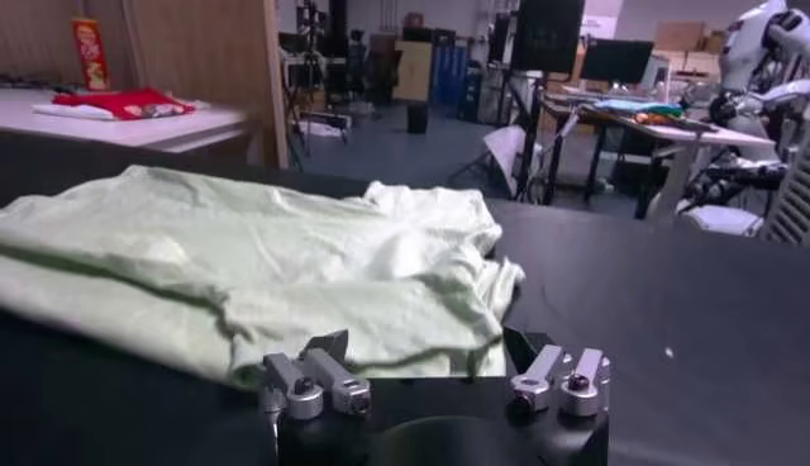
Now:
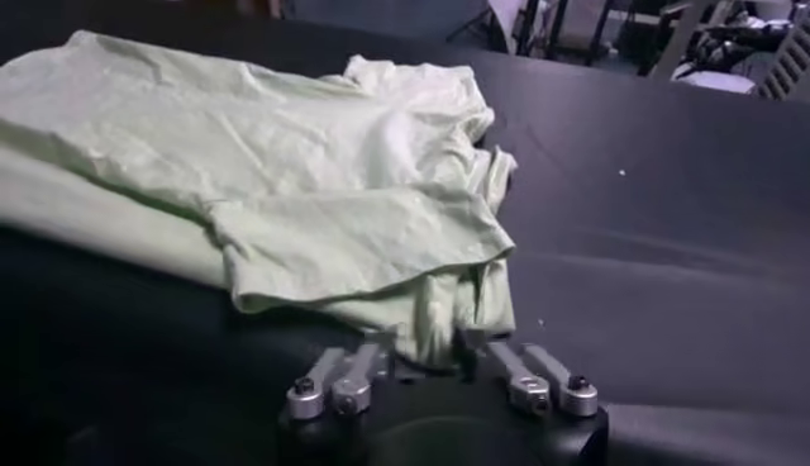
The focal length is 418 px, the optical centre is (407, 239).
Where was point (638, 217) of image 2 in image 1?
[710, 423]
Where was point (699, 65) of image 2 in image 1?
[699, 200]
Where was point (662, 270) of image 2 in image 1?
out of view
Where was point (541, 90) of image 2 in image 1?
[550, 240]
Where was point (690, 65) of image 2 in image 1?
[689, 200]
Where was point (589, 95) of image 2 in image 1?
[605, 245]
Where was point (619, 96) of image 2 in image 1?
[639, 245]
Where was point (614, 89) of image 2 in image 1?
[631, 236]
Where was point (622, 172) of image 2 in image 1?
[668, 349]
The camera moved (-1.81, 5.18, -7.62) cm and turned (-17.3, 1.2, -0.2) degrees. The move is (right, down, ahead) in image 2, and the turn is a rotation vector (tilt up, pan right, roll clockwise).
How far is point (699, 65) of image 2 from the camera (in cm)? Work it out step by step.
Same point in image 1: (699, 200)
Lens distortion: small
With the camera's turn undone = (699, 200) rotated by (17.3, -1.2, 0.2) degrees = (708, 68)
Disparity in x = 708 - 699 = 9 px, too small to triangulate
Depth ~ 170.0 cm
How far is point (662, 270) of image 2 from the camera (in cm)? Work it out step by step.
Same point in image 1: out of view, so can't triangulate
Depth ~ 30.5 cm
